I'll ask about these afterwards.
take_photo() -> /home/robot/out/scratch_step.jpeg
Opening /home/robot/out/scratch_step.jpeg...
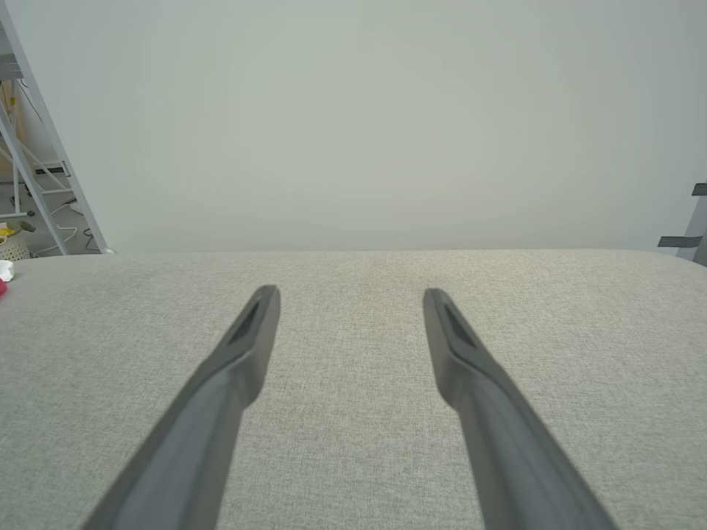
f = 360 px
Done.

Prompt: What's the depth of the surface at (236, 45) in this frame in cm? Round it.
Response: Along the camera's viewing axis, the surface at (236, 45) is 57 centimeters out.

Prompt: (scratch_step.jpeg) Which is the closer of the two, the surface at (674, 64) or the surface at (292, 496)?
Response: Between the surface at (292, 496) and the surface at (674, 64), the nearer to the camera turns out to be the surface at (292, 496).

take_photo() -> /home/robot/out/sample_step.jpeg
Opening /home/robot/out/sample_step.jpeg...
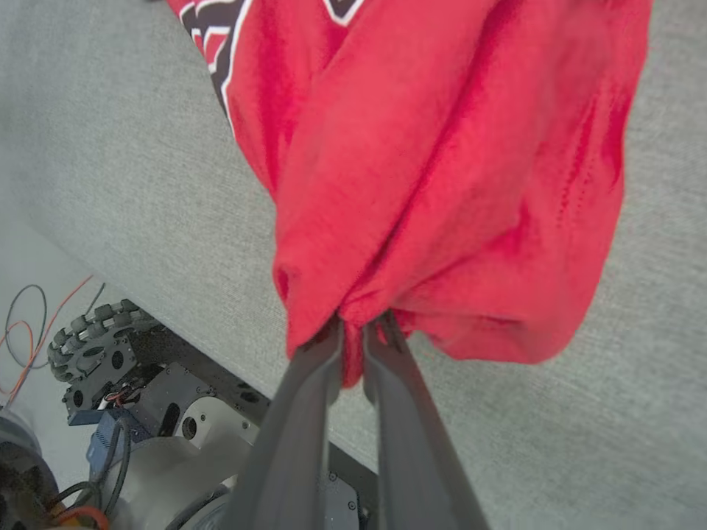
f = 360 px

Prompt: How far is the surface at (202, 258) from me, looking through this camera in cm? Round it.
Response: From where the picture was taken, the surface at (202, 258) is about 18 centimeters away.

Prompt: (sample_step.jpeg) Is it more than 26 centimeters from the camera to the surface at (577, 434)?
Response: No

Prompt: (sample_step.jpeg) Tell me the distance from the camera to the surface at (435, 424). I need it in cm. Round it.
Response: Measured from the camera, the surface at (435, 424) is 6 centimeters away.

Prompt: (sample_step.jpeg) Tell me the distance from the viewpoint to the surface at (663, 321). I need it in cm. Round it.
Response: Looking through the camera, the surface at (663, 321) is about 11 centimeters away.

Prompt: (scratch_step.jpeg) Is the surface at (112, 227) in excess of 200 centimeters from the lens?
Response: No

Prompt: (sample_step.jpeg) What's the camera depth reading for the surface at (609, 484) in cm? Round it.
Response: Measured from the camera, the surface at (609, 484) is 11 centimeters away.

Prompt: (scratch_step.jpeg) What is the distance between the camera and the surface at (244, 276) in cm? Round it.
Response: The surface at (244, 276) has a depth from the camera of 43 centimeters.

